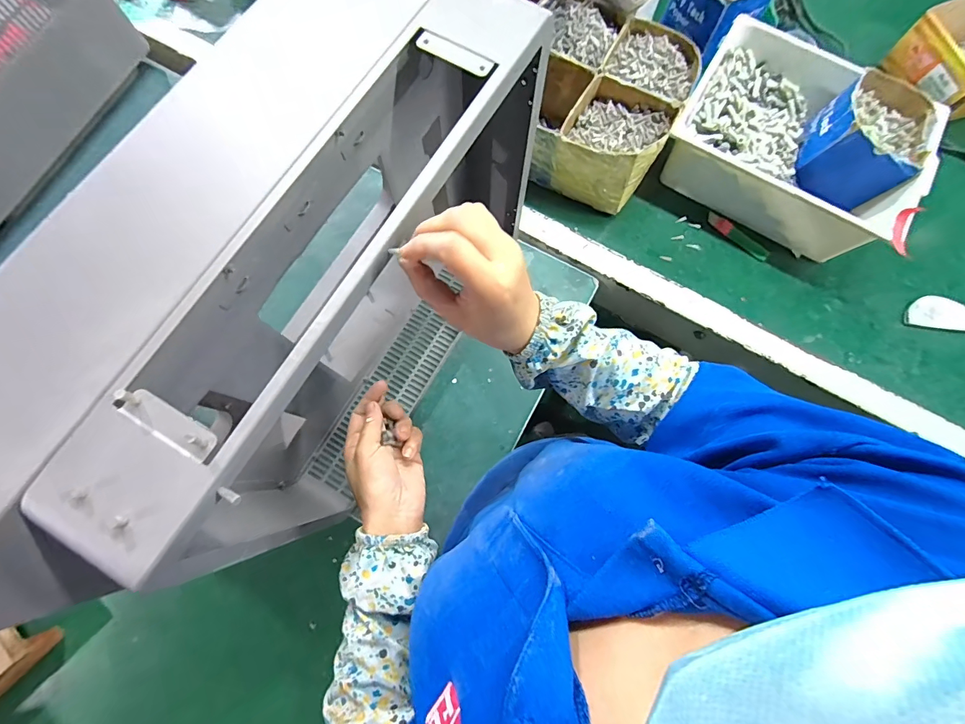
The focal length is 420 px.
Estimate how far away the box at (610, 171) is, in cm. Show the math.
Edges: (636, 89), (580, 202)
Physical span: about 20.4 cm
Span in pixels = sqrt((636 - 580)^2 + (202 - 89)^2) = 126 px
Distance = focal length * physical span / span in pixels = 420 * 20.4 / 126 = 68.0 cm
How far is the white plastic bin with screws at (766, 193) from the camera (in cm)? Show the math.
Edges: (694, 89), (925, 197)
Physical span: about 42.0 cm
Span in pixels = sqrt((925 - 694)^2 + (197 - 89)^2) = 255 px
Distance = focal length * physical span / span in pixels = 420 * 42.0 / 255 = 69.2 cm
